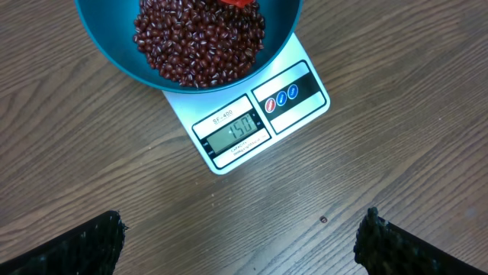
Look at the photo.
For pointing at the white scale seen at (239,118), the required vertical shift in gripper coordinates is down.
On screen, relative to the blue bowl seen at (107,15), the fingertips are lower.
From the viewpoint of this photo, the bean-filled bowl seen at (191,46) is 8.6 inches away.
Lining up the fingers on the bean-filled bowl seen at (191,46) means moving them 1.9 inches to the left and 1.9 inches up.
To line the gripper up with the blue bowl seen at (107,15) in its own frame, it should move 4.5 inches to the left and 2.9 inches up.
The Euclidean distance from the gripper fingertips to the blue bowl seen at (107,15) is 8.2 inches.
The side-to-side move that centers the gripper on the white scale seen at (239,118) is 0.2 inches to the left.
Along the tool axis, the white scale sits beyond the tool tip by 6.9 inches.
